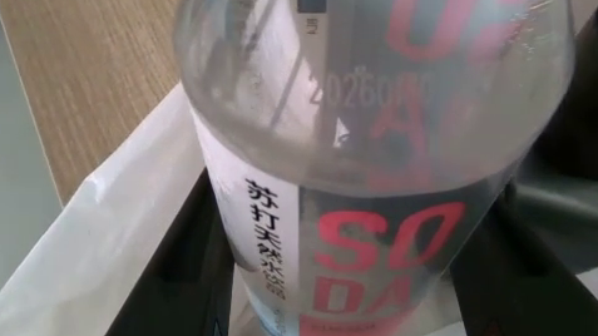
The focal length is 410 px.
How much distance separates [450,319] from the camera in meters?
0.172

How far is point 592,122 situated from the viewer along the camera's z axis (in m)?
0.089

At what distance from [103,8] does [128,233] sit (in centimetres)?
16.9

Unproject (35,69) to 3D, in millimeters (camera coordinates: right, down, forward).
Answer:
(-167, -63, 260)

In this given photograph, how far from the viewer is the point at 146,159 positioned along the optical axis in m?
0.217

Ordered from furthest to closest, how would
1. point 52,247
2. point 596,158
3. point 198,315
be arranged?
point 52,247 > point 596,158 > point 198,315

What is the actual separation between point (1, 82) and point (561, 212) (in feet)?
5.004

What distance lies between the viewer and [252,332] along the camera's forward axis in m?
0.168

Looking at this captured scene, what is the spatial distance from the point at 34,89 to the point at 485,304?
0.274m

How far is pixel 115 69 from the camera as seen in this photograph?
0.254m

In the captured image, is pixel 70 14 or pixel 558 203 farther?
pixel 70 14

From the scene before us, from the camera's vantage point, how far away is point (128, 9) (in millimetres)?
276

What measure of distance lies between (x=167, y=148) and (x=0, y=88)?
133.4 cm

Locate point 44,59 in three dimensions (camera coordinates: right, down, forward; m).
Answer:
(-0.164, -0.070, 0.263)

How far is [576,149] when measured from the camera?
0.096 m

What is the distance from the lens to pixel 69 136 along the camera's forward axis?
235 mm

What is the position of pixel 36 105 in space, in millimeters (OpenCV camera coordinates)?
(-158, -38, 247)

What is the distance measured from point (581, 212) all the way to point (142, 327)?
0.329 ft

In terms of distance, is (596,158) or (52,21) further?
(52,21)

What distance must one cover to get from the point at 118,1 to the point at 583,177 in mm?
289

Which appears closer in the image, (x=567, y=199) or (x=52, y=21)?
(x=567, y=199)

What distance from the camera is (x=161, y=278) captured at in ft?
0.259

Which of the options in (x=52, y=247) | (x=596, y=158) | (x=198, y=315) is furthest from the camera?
(x=52, y=247)
